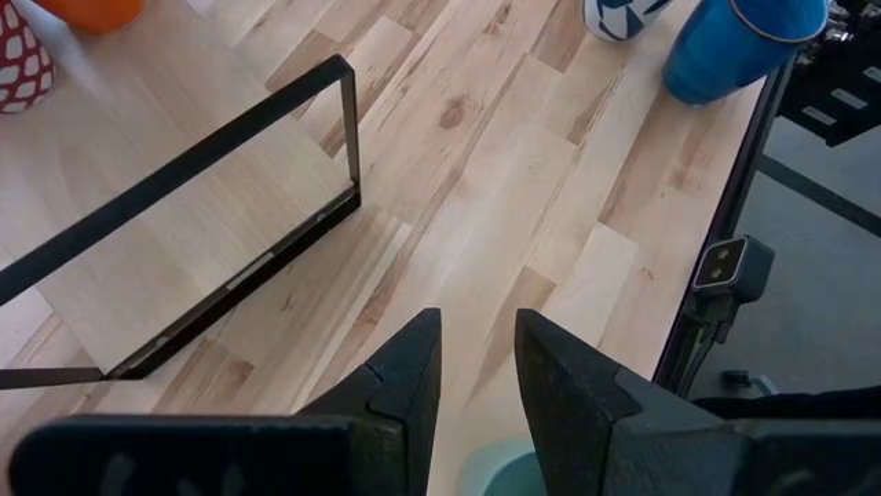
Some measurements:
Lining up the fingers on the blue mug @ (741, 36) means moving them two hundred twenty millimetres right and ninety-six millimetres up.
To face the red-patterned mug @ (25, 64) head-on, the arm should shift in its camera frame up.
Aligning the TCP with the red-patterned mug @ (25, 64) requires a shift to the left.
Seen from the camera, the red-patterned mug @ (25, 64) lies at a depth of two hundred eighty-seven millimetres.
